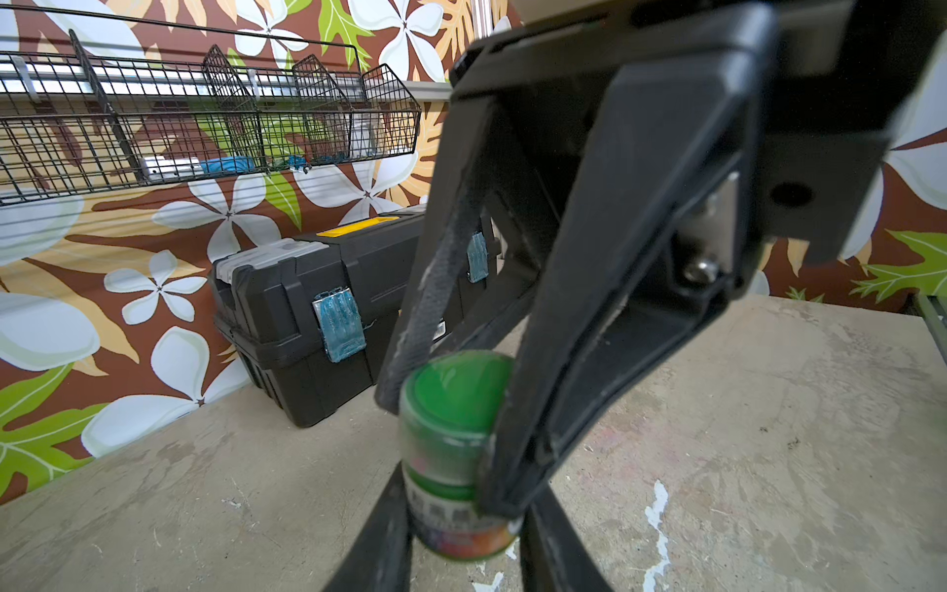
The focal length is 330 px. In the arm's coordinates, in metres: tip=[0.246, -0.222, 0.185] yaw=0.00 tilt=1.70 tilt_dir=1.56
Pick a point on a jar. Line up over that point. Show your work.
Jar: at (455, 513)
Spot straight below the gripper: (470, 479)
Error right in the image ≈ -0.001 m
Error up in the image ≈ -0.023 m
Image right, in the arm's axes = (cos(yaw), sin(yaw)) = (cos(0.00), sin(0.00)) = (1.000, 0.000)
Image up, in the arm's axes = (-sin(yaw), cos(yaw)) = (0.000, 1.000)
Move = error right × image right + error up × image up = -0.001 × (1.000, 0.000) + (-0.023) × (0.000, 1.000) = (-0.001, -0.023) m
Target = tip + move = (0.246, -0.222) + (-0.001, -0.023) = (0.245, -0.245) m
Distance to move = √((-0.001)² + (-0.023)²) = 0.023 m
Lined up before moving (within 0.02 m)? 0.023 ≥ 0.02, so no
